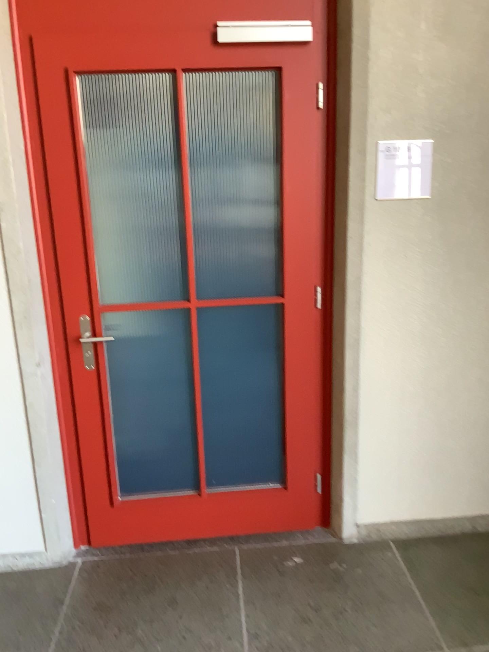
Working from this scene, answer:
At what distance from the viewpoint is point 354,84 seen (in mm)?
2006

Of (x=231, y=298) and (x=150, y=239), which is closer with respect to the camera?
(x=231, y=298)

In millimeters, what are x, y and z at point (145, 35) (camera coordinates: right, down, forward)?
(-356, -1026, 1964)

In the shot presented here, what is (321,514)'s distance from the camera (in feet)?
8.21

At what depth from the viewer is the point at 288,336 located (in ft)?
7.43

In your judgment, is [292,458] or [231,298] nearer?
[231,298]

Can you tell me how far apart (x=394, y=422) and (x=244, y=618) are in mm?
990

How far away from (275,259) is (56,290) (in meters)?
0.89

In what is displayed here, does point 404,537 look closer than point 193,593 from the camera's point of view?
No

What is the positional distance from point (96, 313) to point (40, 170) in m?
0.57

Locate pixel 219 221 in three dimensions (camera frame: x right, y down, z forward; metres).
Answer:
(-0.10, -0.39, 2.17)

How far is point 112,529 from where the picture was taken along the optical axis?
7.99ft

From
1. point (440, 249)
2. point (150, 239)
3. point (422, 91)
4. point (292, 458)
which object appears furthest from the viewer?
point (150, 239)

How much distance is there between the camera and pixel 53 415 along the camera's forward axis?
87.0 inches

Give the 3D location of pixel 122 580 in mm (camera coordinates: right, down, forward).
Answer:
(-500, 1081, 2238)

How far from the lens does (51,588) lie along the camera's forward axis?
2.21 metres

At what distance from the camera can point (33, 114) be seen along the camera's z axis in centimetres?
195

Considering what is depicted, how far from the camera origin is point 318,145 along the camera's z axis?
210 cm

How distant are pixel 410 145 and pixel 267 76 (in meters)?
0.60

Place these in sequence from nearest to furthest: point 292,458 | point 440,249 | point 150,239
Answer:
point 440,249, point 292,458, point 150,239

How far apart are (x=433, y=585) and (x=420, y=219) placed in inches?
57.3

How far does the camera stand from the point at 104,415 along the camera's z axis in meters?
2.29

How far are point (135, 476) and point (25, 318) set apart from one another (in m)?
0.85
